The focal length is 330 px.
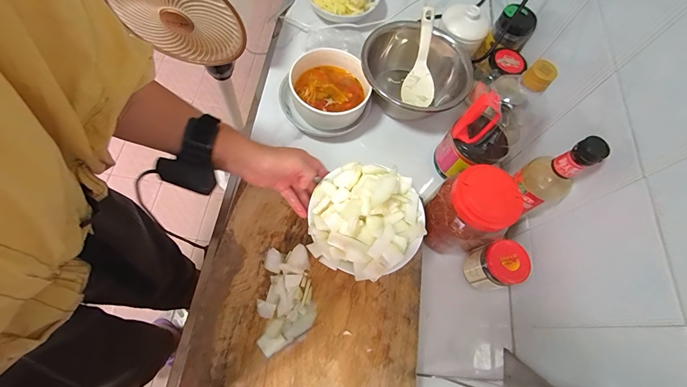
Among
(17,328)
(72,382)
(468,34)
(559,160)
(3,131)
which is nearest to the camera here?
(3,131)

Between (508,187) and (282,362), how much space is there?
0.396 metres

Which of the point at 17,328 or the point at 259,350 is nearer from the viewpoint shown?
the point at 17,328

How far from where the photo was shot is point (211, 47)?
61.6 centimetres

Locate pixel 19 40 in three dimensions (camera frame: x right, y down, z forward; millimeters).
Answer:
(-237, -112, 239)

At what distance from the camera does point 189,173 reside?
0.403 m

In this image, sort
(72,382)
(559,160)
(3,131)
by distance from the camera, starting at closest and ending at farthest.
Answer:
(3,131)
(559,160)
(72,382)

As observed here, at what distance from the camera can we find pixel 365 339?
468 mm

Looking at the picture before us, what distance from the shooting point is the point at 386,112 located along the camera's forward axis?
655mm

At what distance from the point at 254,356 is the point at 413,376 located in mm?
222

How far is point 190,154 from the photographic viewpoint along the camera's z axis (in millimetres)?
403

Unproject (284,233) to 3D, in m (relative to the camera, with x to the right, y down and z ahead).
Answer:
(-0.093, 0.062, 0.510)

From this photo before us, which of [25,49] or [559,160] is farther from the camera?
[559,160]

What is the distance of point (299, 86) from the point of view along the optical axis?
24.26 inches

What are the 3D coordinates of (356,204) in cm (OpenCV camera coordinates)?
(1.8, 1.5, 45.7)

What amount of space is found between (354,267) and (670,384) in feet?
1.097

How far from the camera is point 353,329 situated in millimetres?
474

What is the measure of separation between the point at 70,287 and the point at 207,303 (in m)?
0.154

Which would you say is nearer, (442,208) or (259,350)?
(259,350)

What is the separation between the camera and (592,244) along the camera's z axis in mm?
445

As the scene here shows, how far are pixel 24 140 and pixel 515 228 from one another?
24.84 inches

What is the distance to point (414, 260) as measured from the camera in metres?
0.516

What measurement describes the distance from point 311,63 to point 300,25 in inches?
6.12
